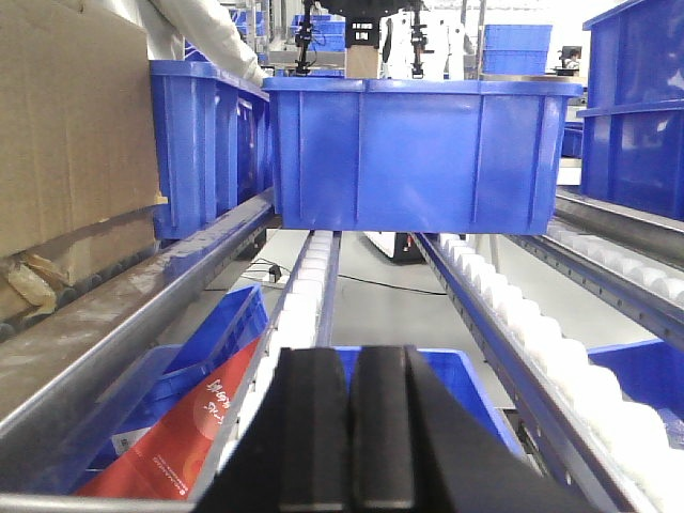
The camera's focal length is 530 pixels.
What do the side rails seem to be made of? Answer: They seem to be made of metal.
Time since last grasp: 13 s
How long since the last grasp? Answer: 13 seconds
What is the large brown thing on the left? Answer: A cardboard box
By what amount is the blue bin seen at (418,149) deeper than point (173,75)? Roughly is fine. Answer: 116 millimeters.
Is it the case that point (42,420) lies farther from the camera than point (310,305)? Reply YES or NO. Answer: NO.
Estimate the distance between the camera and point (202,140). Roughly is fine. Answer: 554 millimeters.
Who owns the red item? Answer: I can't tell from the photo who owns it.
